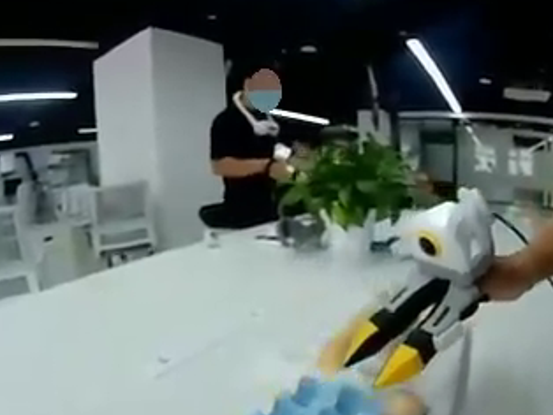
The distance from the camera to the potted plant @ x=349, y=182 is 1.0m.
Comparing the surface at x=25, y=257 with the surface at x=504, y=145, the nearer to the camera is the surface at x=25, y=257.
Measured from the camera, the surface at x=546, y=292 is 0.7m away.
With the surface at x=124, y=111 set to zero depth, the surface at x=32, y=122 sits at 1.7m.
